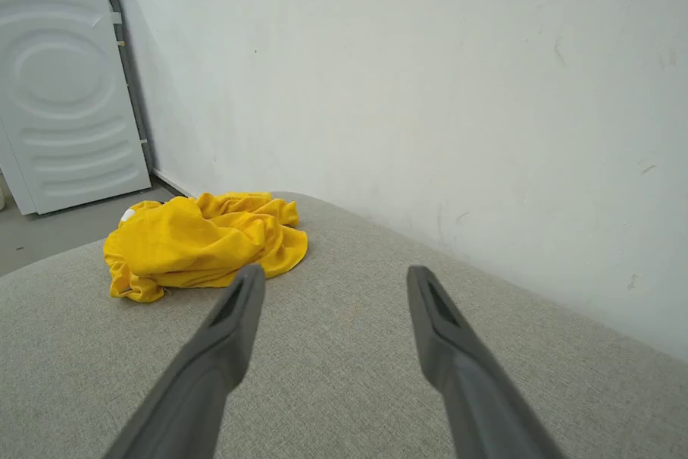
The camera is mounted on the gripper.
length of the garment (cm): 22.4
est. distance the grey cushion at (48, 353) to the garment at (186, 240) (cm): 14.4
